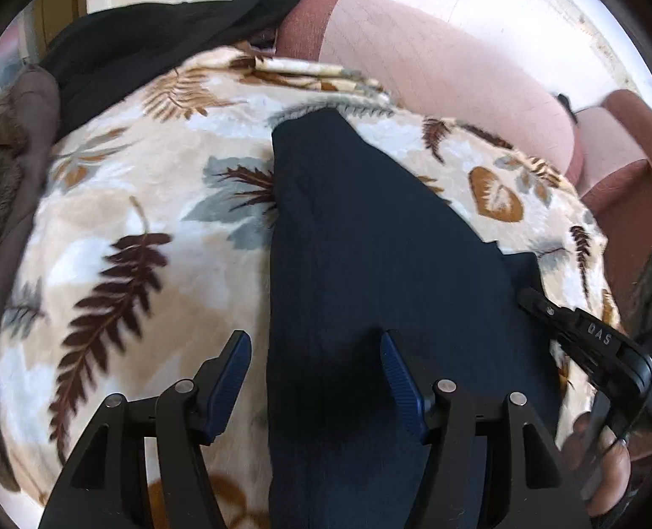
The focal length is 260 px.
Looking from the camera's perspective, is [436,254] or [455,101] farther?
[455,101]

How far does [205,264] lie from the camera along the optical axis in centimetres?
16.4

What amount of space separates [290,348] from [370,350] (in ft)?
0.128

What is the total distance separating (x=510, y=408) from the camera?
0.057 meters

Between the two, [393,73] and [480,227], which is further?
[393,73]

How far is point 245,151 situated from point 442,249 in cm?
20.1

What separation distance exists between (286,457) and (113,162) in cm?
29.2

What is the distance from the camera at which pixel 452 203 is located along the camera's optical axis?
0.274 m

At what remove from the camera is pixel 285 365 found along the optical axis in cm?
12.1

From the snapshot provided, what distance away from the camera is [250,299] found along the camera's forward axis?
0.163 metres

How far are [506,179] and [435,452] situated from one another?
0.473 m

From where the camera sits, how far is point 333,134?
0.179m

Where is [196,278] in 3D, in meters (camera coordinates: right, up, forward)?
(-0.086, -0.009, 0.159)

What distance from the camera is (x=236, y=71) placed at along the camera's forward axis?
0.977 feet

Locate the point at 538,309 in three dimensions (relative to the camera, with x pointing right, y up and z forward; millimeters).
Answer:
(154, -32, 140)

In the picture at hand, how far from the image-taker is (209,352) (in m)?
0.141

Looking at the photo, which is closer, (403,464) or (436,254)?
(403,464)
